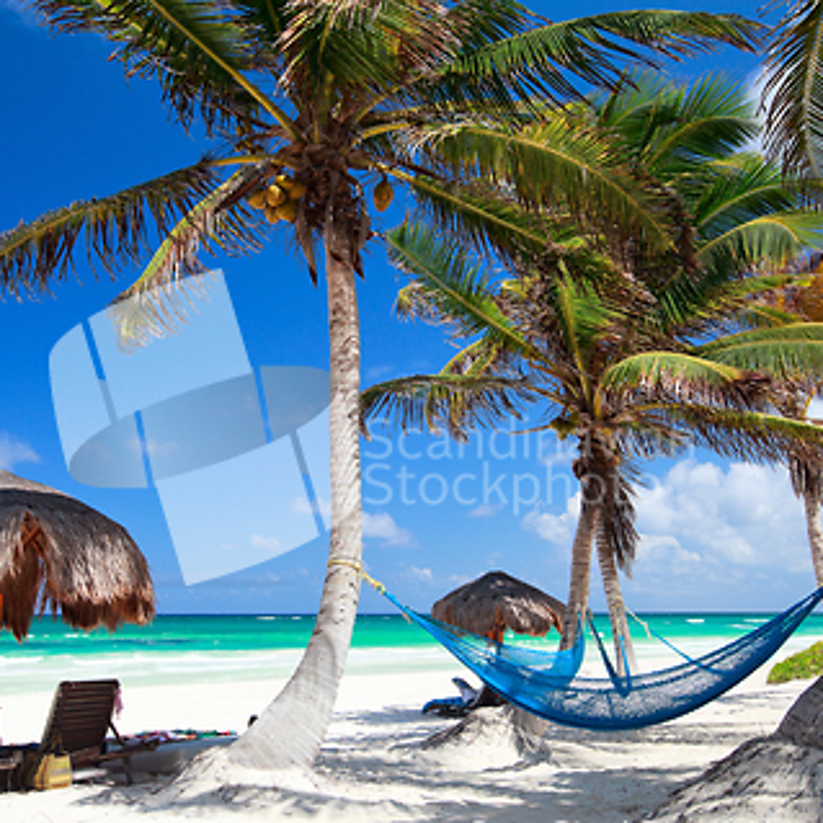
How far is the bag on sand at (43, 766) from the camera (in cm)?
400.4
